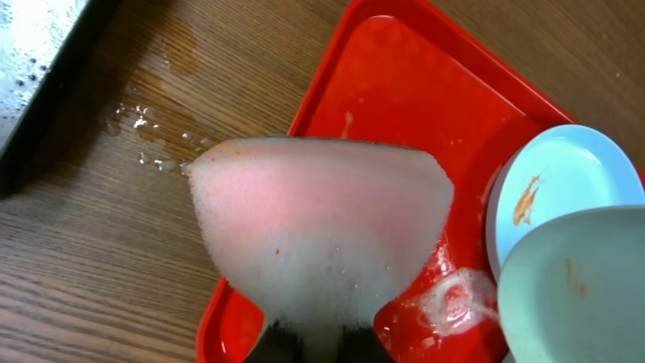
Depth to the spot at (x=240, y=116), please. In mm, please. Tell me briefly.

The spot at (x=240, y=116) lies at roughly 209mm from the camera.

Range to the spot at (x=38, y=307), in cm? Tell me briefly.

The spot at (x=38, y=307) sits 17.6cm from the camera.

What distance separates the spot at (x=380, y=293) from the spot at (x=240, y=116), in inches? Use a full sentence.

In the real scene, the spot at (x=380, y=293) and the spot at (x=240, y=116) are separated by 6.5in, point to point.

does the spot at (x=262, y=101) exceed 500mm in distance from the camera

no

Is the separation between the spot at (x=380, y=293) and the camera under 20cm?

yes

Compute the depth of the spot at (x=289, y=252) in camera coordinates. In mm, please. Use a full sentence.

Seen from the camera, the spot at (x=289, y=252) lies at a depth of 71mm.

